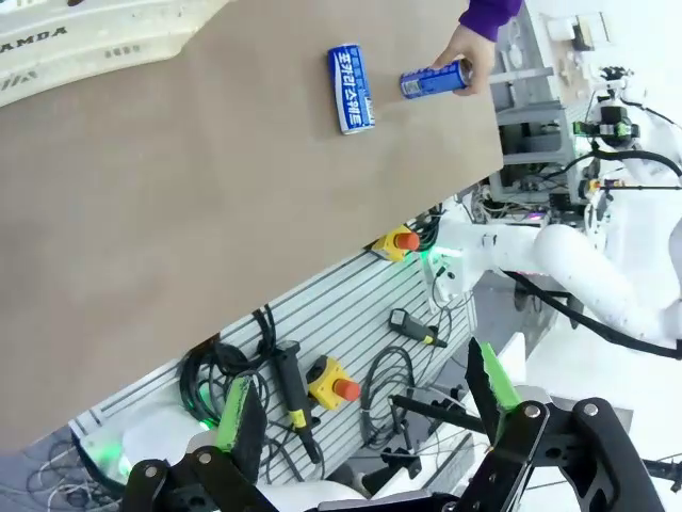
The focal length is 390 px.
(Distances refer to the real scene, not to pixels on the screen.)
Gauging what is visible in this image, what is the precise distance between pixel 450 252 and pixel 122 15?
85.5 centimetres

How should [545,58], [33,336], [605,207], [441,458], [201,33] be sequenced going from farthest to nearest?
[545,58], [605,207], [441,458], [201,33], [33,336]

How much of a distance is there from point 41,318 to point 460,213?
38.33 inches

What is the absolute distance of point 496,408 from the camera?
0.107 m

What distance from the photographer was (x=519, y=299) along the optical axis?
3.294 metres

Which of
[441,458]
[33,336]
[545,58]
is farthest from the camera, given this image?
[545,58]

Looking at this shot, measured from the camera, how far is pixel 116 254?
0.375 m

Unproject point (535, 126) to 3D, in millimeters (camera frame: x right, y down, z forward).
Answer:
(1342, -943, 2325)

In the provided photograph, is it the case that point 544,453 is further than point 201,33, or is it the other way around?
point 201,33

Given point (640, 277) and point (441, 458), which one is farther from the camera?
point (640, 277)

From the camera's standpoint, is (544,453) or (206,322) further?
(206,322)

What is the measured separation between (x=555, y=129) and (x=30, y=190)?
2.783m

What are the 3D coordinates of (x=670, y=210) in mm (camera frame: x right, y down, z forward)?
(2728, -434, 2338)

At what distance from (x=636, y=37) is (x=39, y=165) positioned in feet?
14.094

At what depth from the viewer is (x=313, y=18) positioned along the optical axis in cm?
51.5

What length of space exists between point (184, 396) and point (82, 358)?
20.9 cm

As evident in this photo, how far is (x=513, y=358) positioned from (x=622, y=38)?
3537 mm

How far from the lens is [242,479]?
0.091 metres

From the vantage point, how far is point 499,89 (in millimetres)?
2534

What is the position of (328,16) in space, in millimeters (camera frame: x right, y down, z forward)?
(-20, -395, 534)

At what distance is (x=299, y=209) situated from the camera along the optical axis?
538 mm

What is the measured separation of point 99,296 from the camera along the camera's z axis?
1.194 feet

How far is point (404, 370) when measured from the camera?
0.948 metres
